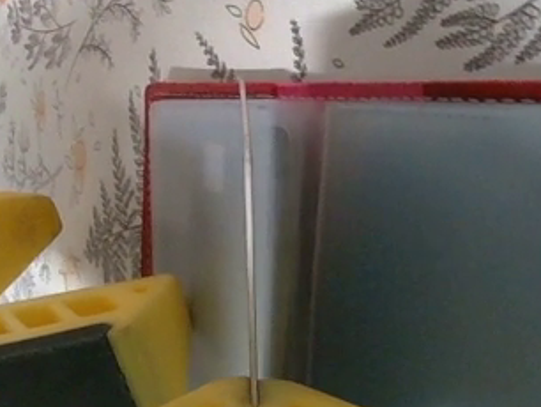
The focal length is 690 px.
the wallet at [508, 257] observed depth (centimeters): 9.2
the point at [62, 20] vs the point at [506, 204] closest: point at [506, 204]
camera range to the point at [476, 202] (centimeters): 9.5
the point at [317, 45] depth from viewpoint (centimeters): 13.9
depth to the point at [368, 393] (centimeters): 11.8
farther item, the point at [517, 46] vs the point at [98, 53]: point at [98, 53]
